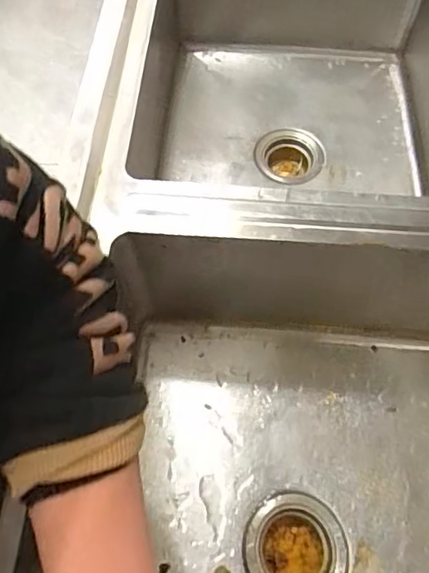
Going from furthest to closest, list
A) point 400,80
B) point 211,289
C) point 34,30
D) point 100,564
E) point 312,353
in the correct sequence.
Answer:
1. point 34,30
2. point 400,80
3. point 312,353
4. point 211,289
5. point 100,564

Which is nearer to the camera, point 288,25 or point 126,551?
point 126,551

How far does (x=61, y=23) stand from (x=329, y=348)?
4.833 ft

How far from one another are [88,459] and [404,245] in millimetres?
354

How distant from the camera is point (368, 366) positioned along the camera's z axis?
719 millimetres

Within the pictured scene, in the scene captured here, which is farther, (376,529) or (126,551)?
(376,529)

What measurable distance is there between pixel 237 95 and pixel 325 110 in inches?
6.09

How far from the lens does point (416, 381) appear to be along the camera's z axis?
0.716 metres

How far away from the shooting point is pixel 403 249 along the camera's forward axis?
1.719ft

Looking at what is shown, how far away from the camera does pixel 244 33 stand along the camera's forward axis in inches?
38.70

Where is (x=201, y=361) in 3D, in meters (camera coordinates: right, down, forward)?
(-0.017, 0.089, 0.725)

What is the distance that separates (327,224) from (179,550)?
0.390 m

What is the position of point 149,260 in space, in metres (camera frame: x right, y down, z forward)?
(-0.069, -0.032, 0.582)

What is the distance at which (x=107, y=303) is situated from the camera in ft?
1.065

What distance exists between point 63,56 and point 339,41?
101.2 centimetres

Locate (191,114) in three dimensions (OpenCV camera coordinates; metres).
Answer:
(-0.039, -0.294, 0.884)

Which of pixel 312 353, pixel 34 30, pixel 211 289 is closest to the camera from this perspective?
pixel 211 289

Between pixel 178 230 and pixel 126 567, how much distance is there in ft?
0.968

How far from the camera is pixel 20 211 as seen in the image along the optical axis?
0.859 feet

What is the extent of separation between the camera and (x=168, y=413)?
2.306 feet

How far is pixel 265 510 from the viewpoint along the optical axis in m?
0.666

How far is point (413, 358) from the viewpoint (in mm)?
724

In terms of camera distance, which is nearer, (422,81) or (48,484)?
(48,484)
